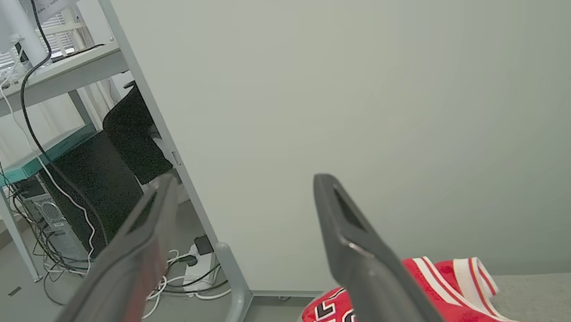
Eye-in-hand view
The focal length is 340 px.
Relative to the camera, the spot at pixel x=61, y=275 sits at a depth of 1439 millimetres.
Seen from the camera, the desk seen at x=36, y=81 lies further off than the spot at pixel x=181, y=75 by about 169 millimetres.
From the viewpoint, the spot at pixel x=66, y=191 is farther than the pale wall seen at x=401, y=45 by approximately 826 millimetres.
The spot at pixel x=299, y=67 lies at roughly 600 millimetres from the camera.
